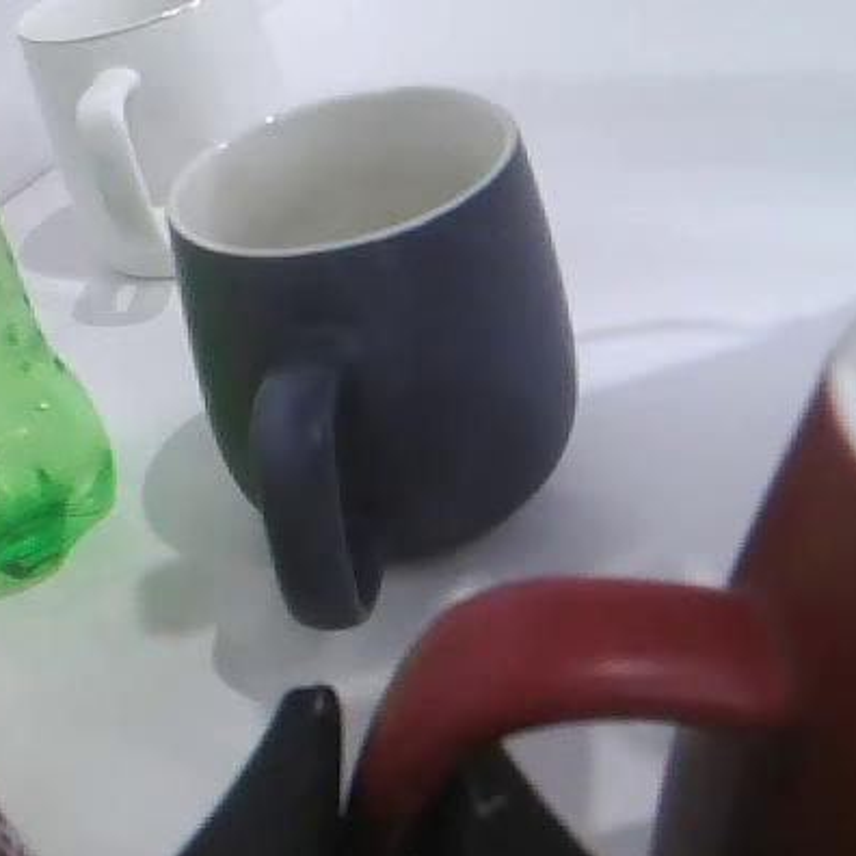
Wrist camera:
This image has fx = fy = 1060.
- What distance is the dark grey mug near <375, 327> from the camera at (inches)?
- The dark grey mug near <375, 327> sits about 8.1 in away.
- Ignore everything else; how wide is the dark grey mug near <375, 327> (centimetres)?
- I'd put it at 8.5 cm.
